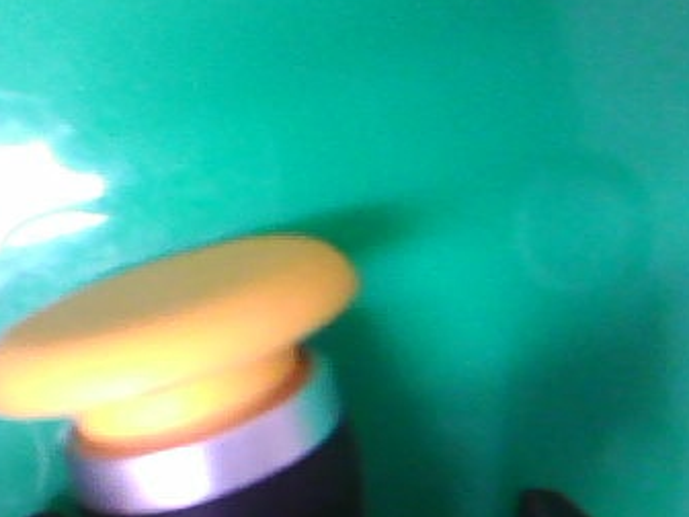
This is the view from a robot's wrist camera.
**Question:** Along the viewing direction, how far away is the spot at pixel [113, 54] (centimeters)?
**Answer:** The distance between the lens and the spot at pixel [113, 54] is 11.5 centimeters.

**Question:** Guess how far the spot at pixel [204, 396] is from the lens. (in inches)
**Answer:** The spot at pixel [204, 396] has a depth from the camera of 3.6 inches.

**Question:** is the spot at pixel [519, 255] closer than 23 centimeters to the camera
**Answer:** Yep.

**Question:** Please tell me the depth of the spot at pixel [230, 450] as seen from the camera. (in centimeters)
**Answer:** The camera sees the spot at pixel [230, 450] at a depth of 8.9 centimeters.

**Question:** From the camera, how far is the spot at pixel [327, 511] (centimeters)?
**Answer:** In camera coordinates, the spot at pixel [327, 511] has a depth of 9.7 centimeters.

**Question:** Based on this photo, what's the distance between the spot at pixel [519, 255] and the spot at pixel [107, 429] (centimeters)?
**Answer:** The 3D distance between the spot at pixel [519, 255] and the spot at pixel [107, 429] comes to 5.7 centimeters.

